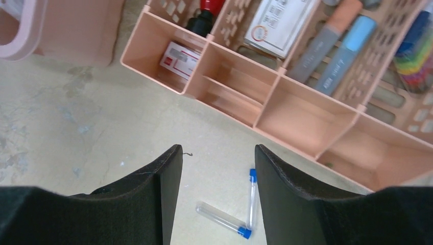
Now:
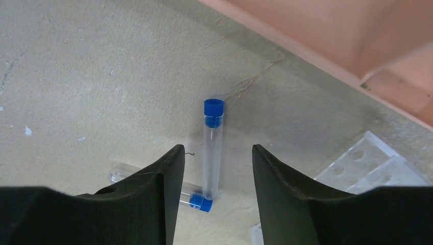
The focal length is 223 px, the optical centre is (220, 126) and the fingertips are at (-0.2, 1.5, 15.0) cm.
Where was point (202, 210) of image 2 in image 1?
[244, 236]
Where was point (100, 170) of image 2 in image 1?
[190, 205]
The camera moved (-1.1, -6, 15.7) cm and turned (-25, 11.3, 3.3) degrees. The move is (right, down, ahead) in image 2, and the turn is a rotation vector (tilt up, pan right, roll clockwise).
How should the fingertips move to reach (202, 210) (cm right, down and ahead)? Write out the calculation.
In image 1: (244, 236)
Lens distortion: small
Corrected for the turn = (244, 236) rotated by (25, -11.3, -3.3) degrees = (202, 130)
Disparity in y = 130 - 210 = -80 px
Pixels from centre = 130 - 126 = 4 px
Depth = (focal length * move down - pixels from centre * move ahead) / disparity = (223 * (-6) - 4 * 15.7) / (-80) = (-1338 - 62.8) / (-80) = -1400.8 / (-80) = 17.5 cm
Right of the camera = (x - centre x) * depth / focal length = (202 - 220) * 17.5 / 223 = -1.4 cm
Down from the camera = (y - centre y) * depth / focal length = (210 - 126) * 17.5 / 223 = 6.6 cm
Offset = (right, down, depth) - fingertips = (-1.4, 6.6, 17.5) - (-0.2, 1.5, 15.0) = (-1.2, 5.1, 2.5) cm
Would the fingertips close on that exact spot? no
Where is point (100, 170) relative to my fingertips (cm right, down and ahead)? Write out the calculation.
In image 1: (190, 205)
Lens distortion: small
Corrected for the turn = (190, 205) rotated by (25, -11.3, -3.3) degrees = (148, 108)
Disparity in y = 108 - 170 = -62 px
Pixels from centre = 108 - 126 = -18 px
Depth = (focal length * move down - pixels from centre * move ahead) / disparity = (223 * (-6) - (-18) * 15.7) / (-62) = (-1338 - (-282.6)) / (-62) = -1055.4 / (-62) = 17.0 cm
Right of the camera = (x - centre x) * depth / focal length = (100 - 220) * 17.0 / 223 = -9.1 cm
Down from the camera = (y - centre y) * depth / focal length = (170 - 126) * 17.0 / 223 = 3.4 cm
Offset = (right, down, depth) - fingertips = (-9.1, 3.4, 17.0) - (-0.2, 1.5, 15.0) = (-8.9, 1.9, 2.0) cm
Would the fingertips close on that exact spot? no
